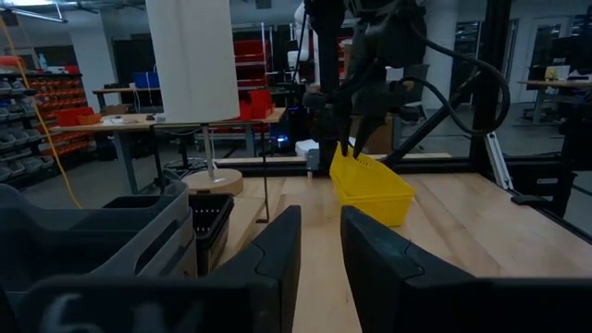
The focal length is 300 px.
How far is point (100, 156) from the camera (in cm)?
389.8
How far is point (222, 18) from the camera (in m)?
0.606
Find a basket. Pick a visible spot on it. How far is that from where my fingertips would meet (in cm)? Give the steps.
Where the fingertips would meet: pixel (326, 221), depth ~ 11.0 cm
Basket: pixel (361, 189), depth ~ 57.0 cm
Forward = object depth - fingertip depth = 57.0 - 11.0 = 46.0 cm
Right of the fingertips ~ 10.9 cm
Down from the fingertips ~ 1.9 cm
Straight-line distance = sqrt(forward**2 + right**2 + down**2) = sqrt(46.0**2 + 10.9**2 + 1.9**2) = 47.3 cm
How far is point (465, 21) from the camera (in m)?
4.400
